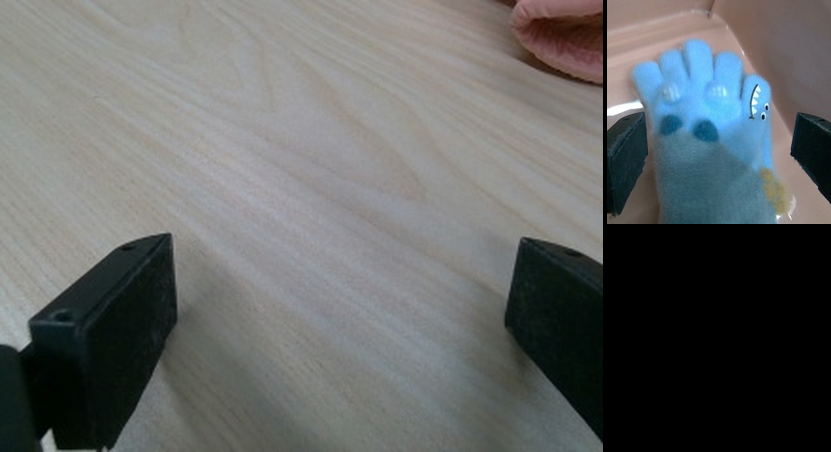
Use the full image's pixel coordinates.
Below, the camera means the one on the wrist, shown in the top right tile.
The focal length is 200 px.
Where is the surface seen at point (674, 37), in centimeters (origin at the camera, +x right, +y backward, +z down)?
(-3.7, -16.5, -6.1)

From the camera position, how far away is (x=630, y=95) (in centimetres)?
13.9

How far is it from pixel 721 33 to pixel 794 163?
0.12 metres

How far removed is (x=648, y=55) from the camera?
0.509ft

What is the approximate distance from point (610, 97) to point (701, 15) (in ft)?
0.34

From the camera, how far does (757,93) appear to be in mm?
147

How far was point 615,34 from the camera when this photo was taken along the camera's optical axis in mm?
152

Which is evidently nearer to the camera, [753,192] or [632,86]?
[753,192]

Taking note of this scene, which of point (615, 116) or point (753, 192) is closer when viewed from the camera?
point (753, 192)

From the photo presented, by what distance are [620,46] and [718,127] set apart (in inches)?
3.96

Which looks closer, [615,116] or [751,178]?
[751,178]

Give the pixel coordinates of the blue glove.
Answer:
[710, 126]

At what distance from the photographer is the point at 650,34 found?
160 millimetres

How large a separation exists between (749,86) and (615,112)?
0.320ft

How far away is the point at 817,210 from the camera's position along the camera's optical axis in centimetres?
16.0

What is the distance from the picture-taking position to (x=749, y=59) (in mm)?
180

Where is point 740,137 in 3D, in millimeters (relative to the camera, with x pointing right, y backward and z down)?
(12, -124, 15)

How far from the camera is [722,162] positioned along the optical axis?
10.5 cm
